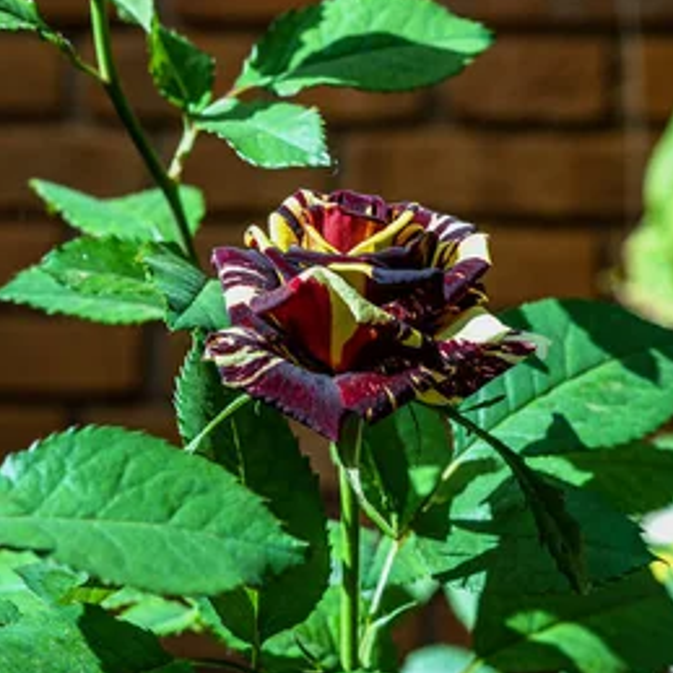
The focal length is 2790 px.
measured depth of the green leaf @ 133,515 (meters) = 0.67
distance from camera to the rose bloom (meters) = 0.68
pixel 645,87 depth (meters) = 1.51
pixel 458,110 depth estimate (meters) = 1.51
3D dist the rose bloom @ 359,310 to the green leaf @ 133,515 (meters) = 0.07
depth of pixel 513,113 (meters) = 1.51
